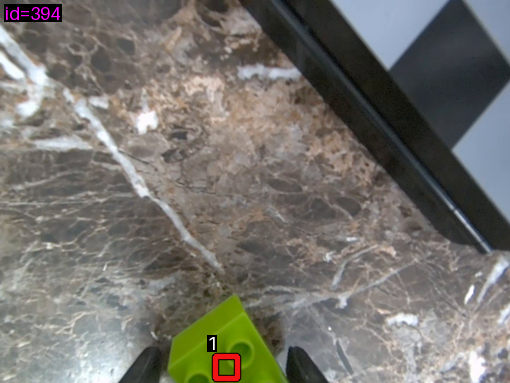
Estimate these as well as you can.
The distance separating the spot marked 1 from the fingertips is 1.3 cm.
